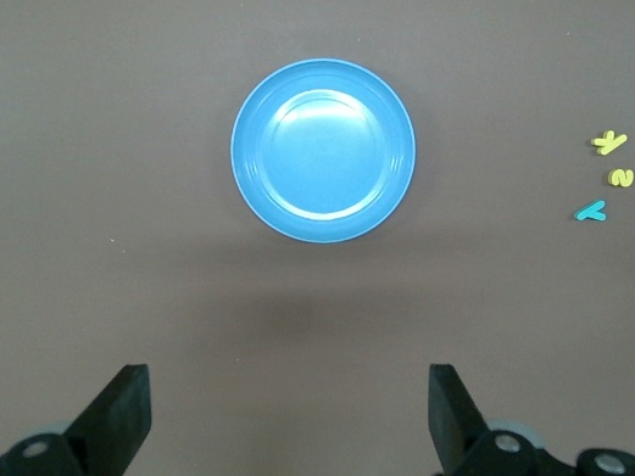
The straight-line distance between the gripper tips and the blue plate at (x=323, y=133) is 14.9 in.
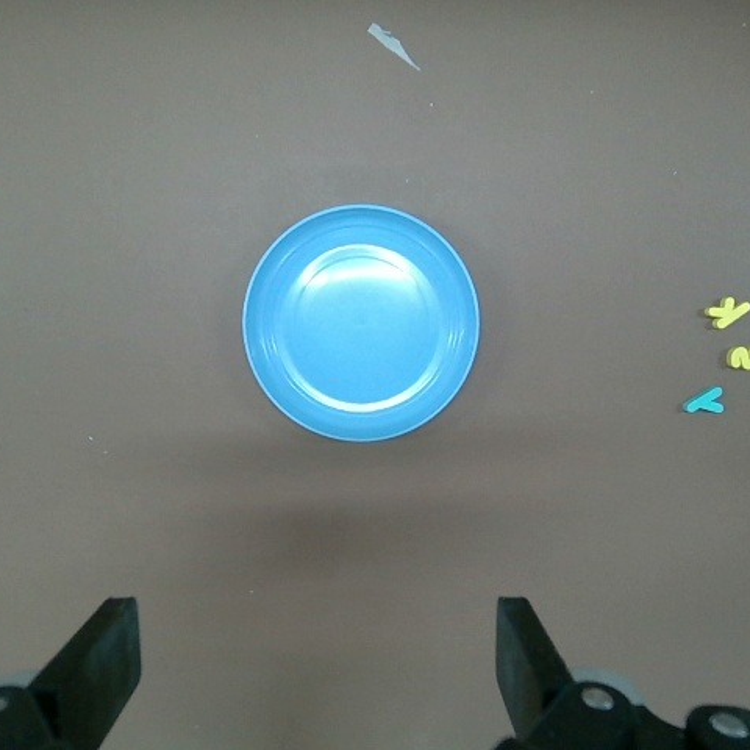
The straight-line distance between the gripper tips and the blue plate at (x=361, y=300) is 14.9 in.
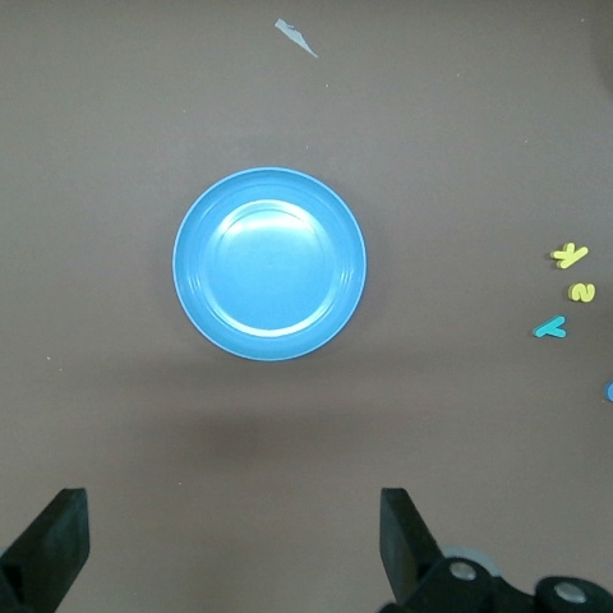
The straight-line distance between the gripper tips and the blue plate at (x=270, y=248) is 14.9 in.
